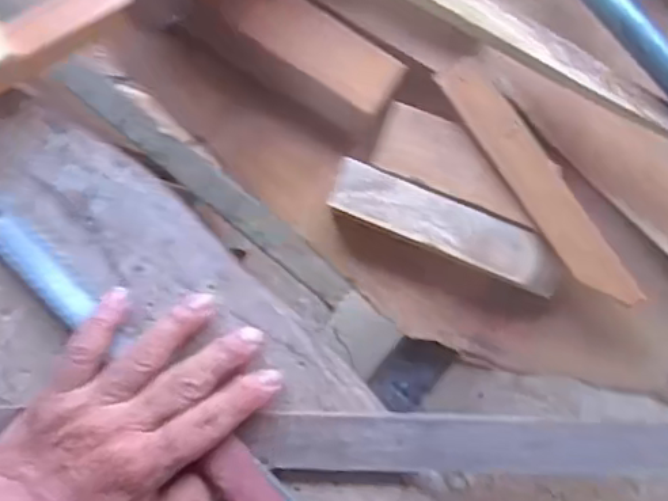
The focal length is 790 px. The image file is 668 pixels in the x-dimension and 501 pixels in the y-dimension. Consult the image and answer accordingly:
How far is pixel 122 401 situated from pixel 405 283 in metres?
0.193

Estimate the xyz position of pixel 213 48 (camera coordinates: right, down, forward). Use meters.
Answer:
(-0.071, -0.122, 0.484)

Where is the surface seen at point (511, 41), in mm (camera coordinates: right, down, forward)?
(104, -123, 455)

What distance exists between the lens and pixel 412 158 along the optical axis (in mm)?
474

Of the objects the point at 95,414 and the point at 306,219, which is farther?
the point at 306,219

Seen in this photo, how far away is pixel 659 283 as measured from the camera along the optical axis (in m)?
0.497

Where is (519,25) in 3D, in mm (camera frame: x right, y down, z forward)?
(110, -134, 459)

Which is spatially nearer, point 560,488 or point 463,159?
point 463,159

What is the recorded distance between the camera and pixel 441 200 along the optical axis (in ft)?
1.556

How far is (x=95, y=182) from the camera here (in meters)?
0.434

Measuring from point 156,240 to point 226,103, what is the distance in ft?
0.352

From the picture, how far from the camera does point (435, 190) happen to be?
474 millimetres

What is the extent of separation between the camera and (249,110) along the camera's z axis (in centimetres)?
49.5

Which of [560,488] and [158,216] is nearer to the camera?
[158,216]

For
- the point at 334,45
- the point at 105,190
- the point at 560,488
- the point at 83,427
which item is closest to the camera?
the point at 83,427

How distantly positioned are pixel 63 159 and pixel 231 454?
0.178 m

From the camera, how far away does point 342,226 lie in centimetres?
50.3

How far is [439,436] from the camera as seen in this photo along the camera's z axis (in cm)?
42.0

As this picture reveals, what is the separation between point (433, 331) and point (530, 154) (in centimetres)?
12.8

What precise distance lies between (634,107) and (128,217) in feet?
0.956

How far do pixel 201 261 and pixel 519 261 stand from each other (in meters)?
0.187

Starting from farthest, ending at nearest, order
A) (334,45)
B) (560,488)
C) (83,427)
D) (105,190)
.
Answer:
(560,488) > (334,45) > (105,190) > (83,427)

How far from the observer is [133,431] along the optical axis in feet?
1.265
